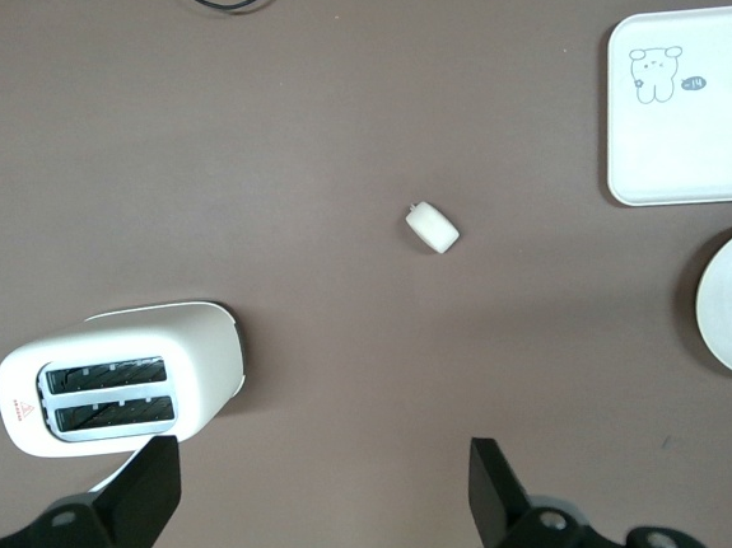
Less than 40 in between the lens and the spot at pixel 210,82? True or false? True.
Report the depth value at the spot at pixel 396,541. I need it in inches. Roughly 26.1 in.
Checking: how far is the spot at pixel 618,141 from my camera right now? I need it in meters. Roughly 0.602 m.
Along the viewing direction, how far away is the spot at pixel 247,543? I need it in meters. Roughly 0.672 m.
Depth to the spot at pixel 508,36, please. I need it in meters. Roughly 0.596 m.
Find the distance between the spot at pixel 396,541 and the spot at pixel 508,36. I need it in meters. Roughly 0.666 m.
